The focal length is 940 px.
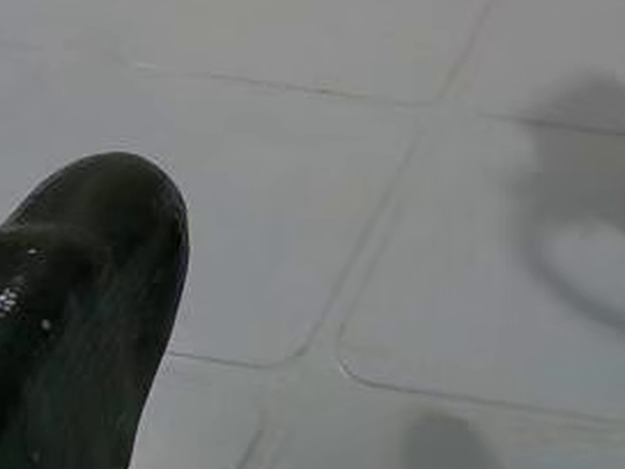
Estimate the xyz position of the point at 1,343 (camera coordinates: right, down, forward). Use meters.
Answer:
(-0.021, 0.007, 0.068)

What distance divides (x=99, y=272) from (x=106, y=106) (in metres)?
0.184

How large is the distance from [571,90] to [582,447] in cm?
14.0

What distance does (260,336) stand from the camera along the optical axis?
0.187 meters

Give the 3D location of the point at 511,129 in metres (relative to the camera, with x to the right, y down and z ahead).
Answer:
(0.056, -0.029, 0.256)

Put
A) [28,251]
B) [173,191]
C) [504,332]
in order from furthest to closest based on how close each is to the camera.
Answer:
[504,332]
[173,191]
[28,251]

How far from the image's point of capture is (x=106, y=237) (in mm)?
83

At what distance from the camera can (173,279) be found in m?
0.098

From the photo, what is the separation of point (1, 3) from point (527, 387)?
0.216 meters

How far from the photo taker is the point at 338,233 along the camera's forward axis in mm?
215

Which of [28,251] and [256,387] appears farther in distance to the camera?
[256,387]

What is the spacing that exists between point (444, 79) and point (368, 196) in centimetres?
6.9

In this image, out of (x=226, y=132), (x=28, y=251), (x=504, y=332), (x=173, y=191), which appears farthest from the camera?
(x=226, y=132)

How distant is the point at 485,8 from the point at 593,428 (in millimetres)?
195

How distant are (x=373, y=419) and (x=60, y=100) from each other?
135 mm

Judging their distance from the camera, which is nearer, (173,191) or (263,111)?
(173,191)

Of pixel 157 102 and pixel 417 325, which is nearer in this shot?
pixel 417 325

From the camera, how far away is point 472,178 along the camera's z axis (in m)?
0.236

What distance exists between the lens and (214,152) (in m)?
0.239

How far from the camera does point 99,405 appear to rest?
0.080 m

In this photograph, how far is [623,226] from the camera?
221 mm

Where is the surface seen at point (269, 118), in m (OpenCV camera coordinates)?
(-0.011, -0.032, 0.254)

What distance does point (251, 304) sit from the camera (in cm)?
19.5
